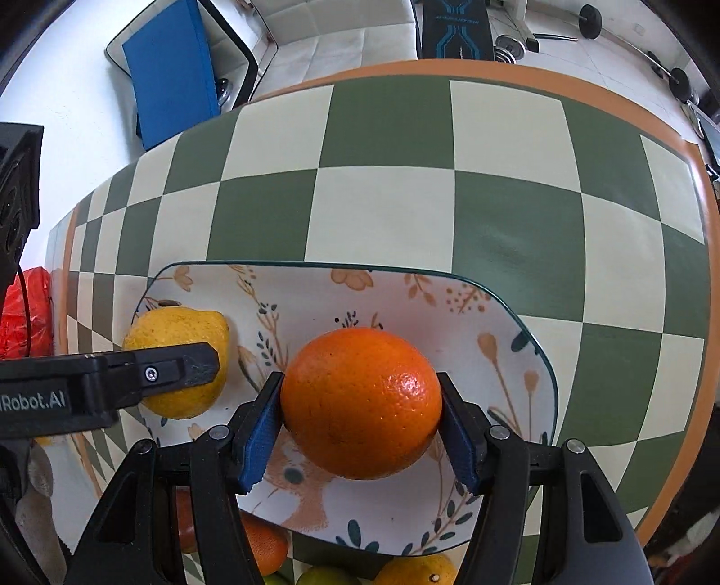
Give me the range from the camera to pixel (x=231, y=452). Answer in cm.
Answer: 6.8
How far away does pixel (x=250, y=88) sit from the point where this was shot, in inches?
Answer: 22.8
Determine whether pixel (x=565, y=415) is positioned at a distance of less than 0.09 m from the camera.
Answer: No.
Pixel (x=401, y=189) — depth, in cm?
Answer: 14.1
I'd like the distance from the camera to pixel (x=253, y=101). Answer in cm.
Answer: 17.2
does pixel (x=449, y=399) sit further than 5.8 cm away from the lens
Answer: Yes.
